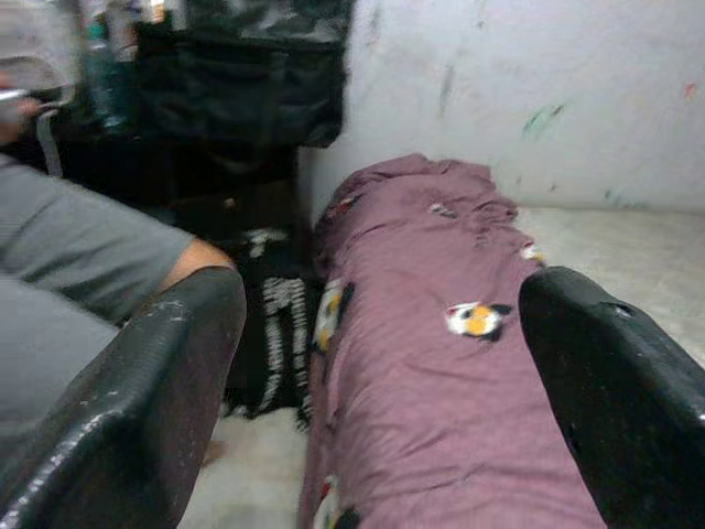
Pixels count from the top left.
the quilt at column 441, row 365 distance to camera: 0.693 meters
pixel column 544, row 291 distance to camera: 0.091 meters
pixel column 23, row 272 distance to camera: 0.595 meters
